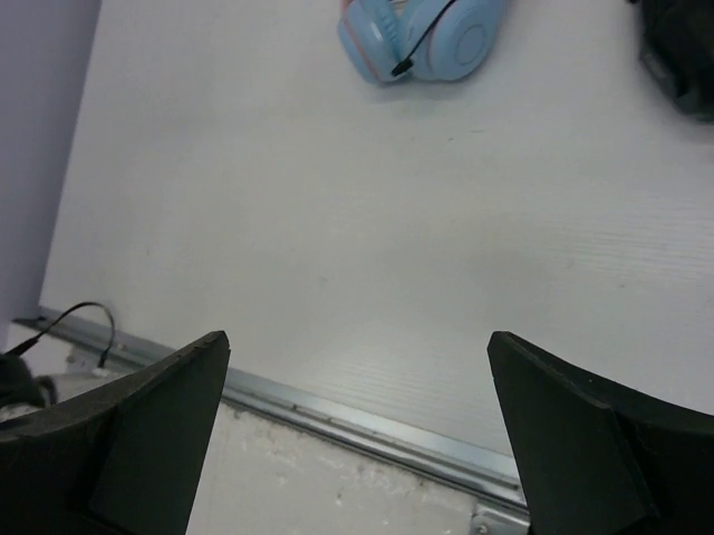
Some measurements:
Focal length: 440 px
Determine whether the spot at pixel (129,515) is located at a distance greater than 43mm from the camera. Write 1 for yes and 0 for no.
1
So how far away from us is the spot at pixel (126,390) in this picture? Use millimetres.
94
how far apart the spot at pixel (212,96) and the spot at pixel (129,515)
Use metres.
0.586
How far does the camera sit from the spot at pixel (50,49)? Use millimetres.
731
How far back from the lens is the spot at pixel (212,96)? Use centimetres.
57.8
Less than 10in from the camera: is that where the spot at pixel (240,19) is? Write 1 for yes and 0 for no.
0
